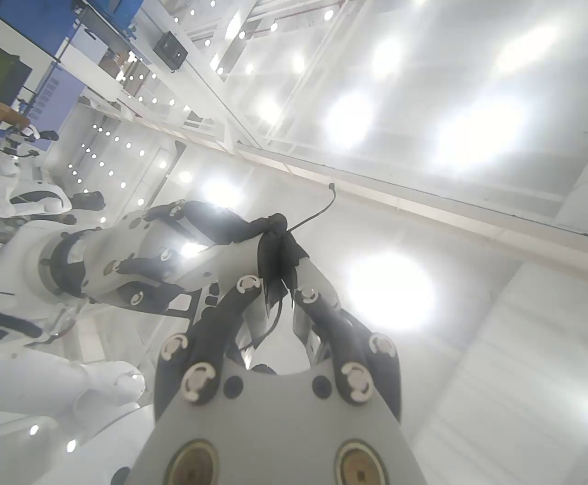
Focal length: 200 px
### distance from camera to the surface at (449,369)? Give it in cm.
376.9 centimetres.

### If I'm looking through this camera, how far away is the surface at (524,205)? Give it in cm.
296.2 centimetres.

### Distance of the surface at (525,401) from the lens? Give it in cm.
306.2 centimetres.

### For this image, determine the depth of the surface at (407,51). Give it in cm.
365.7 centimetres.

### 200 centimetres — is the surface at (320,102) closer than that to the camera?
No.

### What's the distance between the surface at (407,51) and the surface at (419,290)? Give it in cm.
438.2 centimetres.

